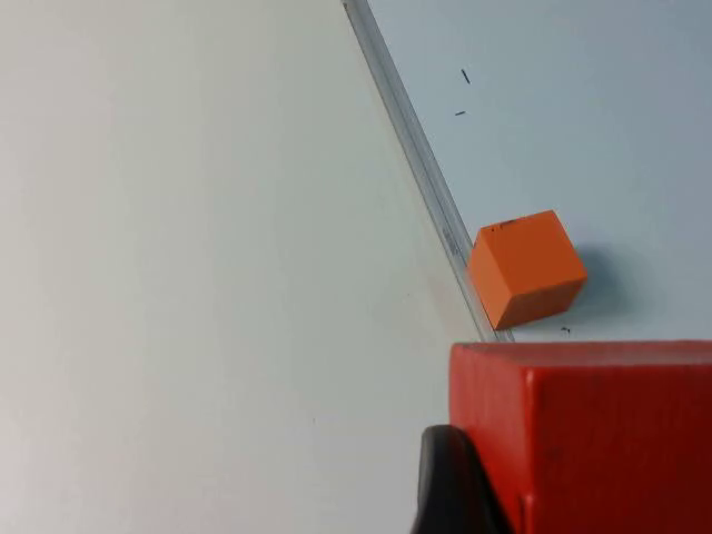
### How wide should I open the fingers to get around the orange cube at pixel (x=527, y=272)? A rough figure will do.
7 cm

### Checking: how far is the orange cube at pixel (x=527, y=272) from my camera right now? A rough figure will do.
39 cm

### What is the distance between the whiteboard at pixel (x=584, y=100) and the orange cube at pixel (x=527, y=272), measured point to point? A rough figure will do.
20 cm

### Say the depth of the whiteboard at pixel (x=584, y=100). A rough figure will do.
53 cm

